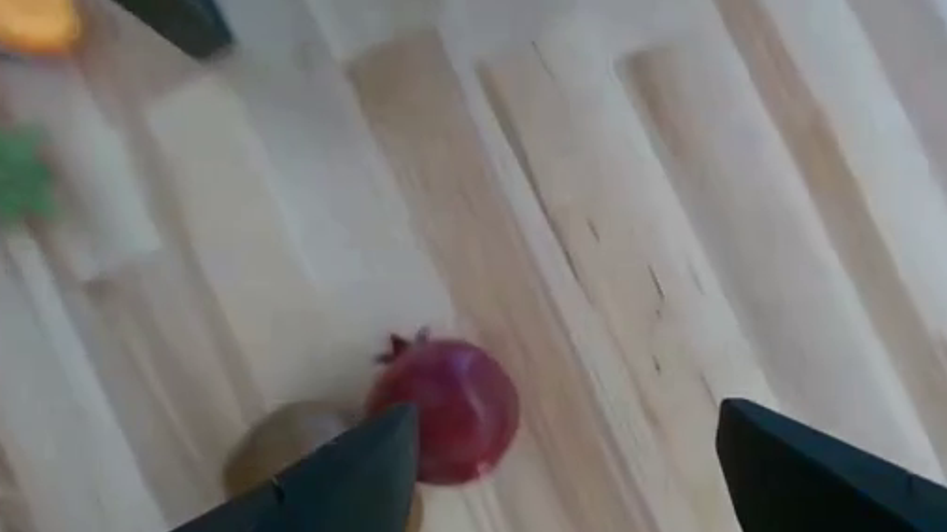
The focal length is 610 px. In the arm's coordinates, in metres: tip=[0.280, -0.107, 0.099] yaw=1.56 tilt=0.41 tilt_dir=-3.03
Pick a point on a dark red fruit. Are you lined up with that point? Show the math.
Dark red fruit: at (441, 376)
Going straight down, the gripper lands at: (568, 385)
Gap right in the picture: about -0.040 m
Gap up in the picture: about 0.005 m
Picture right, in the arm's axes = (cos(yaw), sin(yaw)) = (cos(1.56), sin(1.56)) = (0.011, 1.000)
Picture up, in the arm's axes = (-sin(yaw), cos(yaw)) = (-1.000, 0.011)
Move = gap right * picture right + gap up * picture up = -0.040 * (0.011, 1.000) + 0.005 * (-1.000, 0.011) = (-0.005, -0.040) m
Target = tip + move = (0.280, -0.107) + (-0.005, -0.040) = (0.275, -0.147) m
Length of the move = sqrt((-0.005)^2 + (-0.040)^2) = 0.040 m
Lined up (within 0.02 m)? 0.040 >= 0.02, so no
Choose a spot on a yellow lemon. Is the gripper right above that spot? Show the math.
Yellow lemon: at (21, 12)
Going straight down, the gripper lands at: (568, 385)
Gap right in the picture: about -0.184 m
Gap up in the picture: about 0.127 m
Picture right, in the arm's axes = (cos(yaw), sin(yaw)) = (cos(1.56), sin(1.56)) = (0.011, 1.000)
Picture up, in the arm's axes = (-sin(yaw), cos(yaw)) = (-1.000, 0.011)
Move = gap right * picture right + gap up * picture up = -0.184 * (0.011, 1.000) + 0.127 * (-1.000, 0.011) = (-0.129, -0.183) m
Target = tip + move = (0.280, -0.107) + (-0.129, -0.183) = (0.151, -0.290) m
Length of the move = sqrt((-0.129)^2 + (-0.183)^2) = 0.224 m
Lined up (within 0.02 m)? 0.224 >= 0.02, so no
